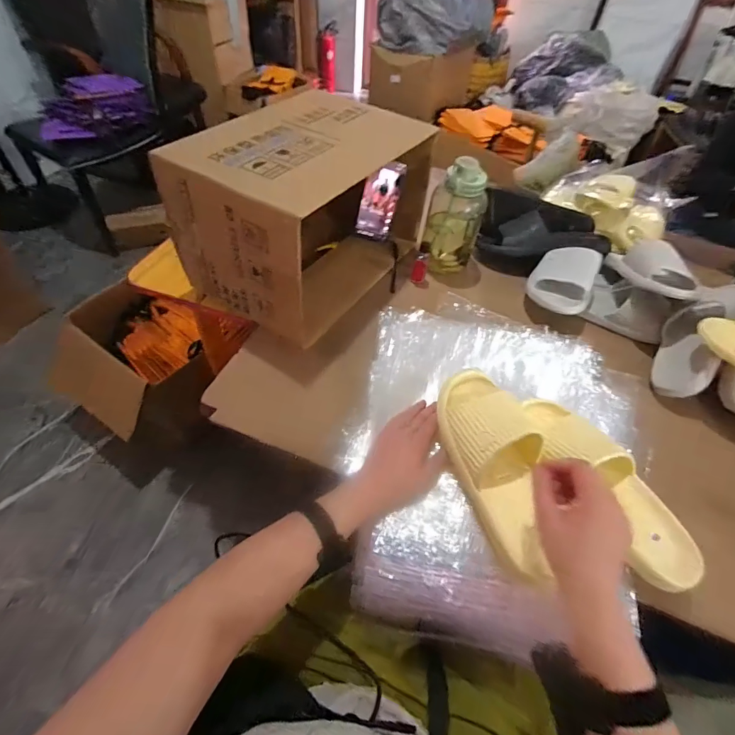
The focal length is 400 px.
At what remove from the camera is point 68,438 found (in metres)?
1.27

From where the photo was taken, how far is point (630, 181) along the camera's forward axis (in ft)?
3.07

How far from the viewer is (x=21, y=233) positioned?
179.2 cm

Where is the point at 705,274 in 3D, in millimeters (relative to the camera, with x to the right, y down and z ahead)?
(879, -243, 1021)

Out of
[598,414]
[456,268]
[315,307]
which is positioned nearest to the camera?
[598,414]

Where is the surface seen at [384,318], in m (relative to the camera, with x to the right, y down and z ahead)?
(0.028, -0.082, 0.653)

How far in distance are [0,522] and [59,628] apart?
332 mm

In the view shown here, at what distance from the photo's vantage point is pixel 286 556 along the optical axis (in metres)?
0.42

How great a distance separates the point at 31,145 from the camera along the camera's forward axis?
1752mm

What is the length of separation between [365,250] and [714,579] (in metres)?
0.76

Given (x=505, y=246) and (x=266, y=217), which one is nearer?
(x=266, y=217)

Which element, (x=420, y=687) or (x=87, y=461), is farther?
(x=87, y=461)

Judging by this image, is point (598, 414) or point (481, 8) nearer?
point (598, 414)

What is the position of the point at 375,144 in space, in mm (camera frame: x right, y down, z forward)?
(13, -374, 652)

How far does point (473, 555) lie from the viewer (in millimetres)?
474

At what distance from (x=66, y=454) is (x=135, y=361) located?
1.195 feet

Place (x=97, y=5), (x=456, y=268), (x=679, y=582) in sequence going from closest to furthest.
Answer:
(x=679, y=582) → (x=456, y=268) → (x=97, y=5)

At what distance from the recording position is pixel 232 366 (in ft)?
2.11

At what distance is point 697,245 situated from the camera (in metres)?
1.04

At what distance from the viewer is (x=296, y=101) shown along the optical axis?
717mm

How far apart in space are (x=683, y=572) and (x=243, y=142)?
832mm

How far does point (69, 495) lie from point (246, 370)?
0.94m

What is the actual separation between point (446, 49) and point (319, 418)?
93.67 inches
